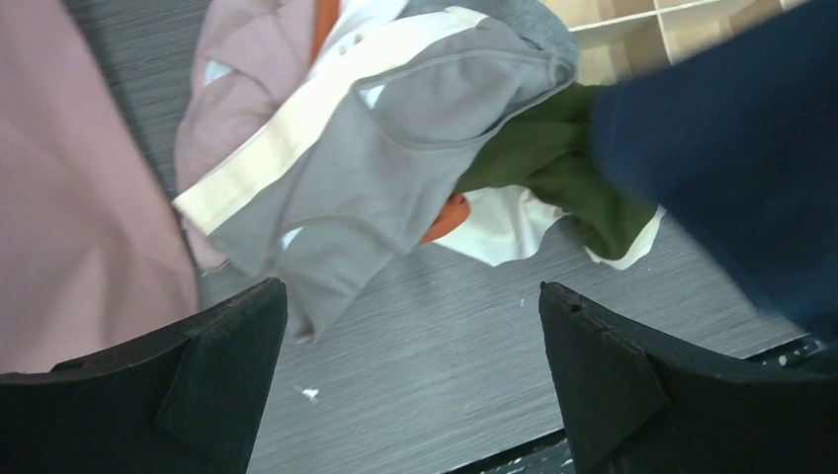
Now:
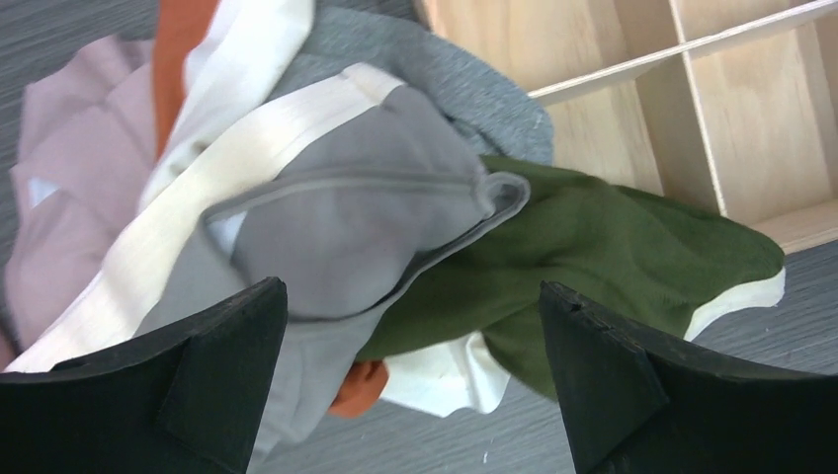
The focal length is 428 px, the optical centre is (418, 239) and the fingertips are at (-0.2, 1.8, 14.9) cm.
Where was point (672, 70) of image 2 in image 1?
[650, 28]
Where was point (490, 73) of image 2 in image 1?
[547, 11]
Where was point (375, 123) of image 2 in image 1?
[475, 35]
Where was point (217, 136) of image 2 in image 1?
[370, 33]
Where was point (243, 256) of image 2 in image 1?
[382, 109]
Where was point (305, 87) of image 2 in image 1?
[423, 14]
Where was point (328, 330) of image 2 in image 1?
[449, 149]
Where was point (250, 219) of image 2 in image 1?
[389, 87]
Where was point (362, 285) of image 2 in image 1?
[473, 121]
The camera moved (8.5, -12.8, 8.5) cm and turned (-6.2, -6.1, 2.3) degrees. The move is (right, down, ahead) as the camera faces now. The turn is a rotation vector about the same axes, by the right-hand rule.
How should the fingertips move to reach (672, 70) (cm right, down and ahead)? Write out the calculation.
In image 1: (650, 28)
Lens distortion: small
Without the rotation = (650, 28) rotated by (6.2, 6.1, -2.3) degrees = (720, -62)
Disparity in y = -62 - 70 = -132 px
Pixels from centre = -62 - 239 = -301 px
Depth = (focal length × move down - pixels from centre × move ahead) / disparity = (428 × (-12.8) - (-301) × 8.5) / (-132) = (-5478.4 - (-2558.5)) / (-132) = -2919.9 / (-132) = 22.1 cm
Right of the camera ≈ 13.3 cm
Down from the camera ≈ -8.8 cm
Offset = (right, down, depth) - fingertips = (13.3, -8.8, 22.1) - (-0.2, 1.8, 14.9) = (13.5, -10.6, 7.2) cm
Between the fingers? no
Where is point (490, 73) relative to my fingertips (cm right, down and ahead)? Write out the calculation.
In image 1: (547, 11)
Lens distortion: small
Without the rotation = (547, 11) rotated by (6.2, 6.1, -2.3) degrees = (598, -70)
Disparity in y = -70 - 73 = -143 px
Pixels from centre = -70 - 239 = -309 px
Depth = (focal length × move down - pixels from centre × move ahead) / disparity = (428 × (-12.8) - (-309) × 8.5) / (-143) = (-5478.4 - (-2626.5)) / (-143) = -2851.9 / (-143) = 19.9 cm
Right of the camera = (x - centre x) × depth / focal length = (490 - 418) × 19.9 / 428 = 3.3 cm
Down from the camera = (y - centre y) × depth / focal length = (73 - 239) × 19.9 / 428 = -7.7 cm
Offset = (right, down, depth) - fingertips = (3.3, -7.7, 19.9) - (-0.2, 1.8, 14.9) = (3.5, -9.5, 5.0) cm
Between the fingers? no
